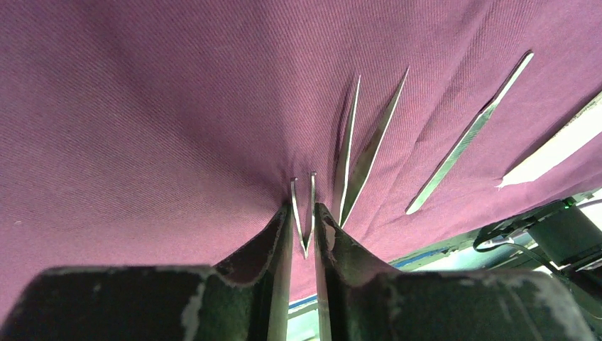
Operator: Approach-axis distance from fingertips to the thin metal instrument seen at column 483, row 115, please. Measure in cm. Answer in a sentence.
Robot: Depth-wise, along the approach, the thin metal instrument seen at column 483, row 115 lies in front of the fingers by 3.0 cm.
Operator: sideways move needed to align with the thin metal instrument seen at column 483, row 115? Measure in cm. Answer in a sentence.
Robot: The off-center distance of the thin metal instrument seen at column 483, row 115 from the gripper centerline is 8.6 cm to the right.
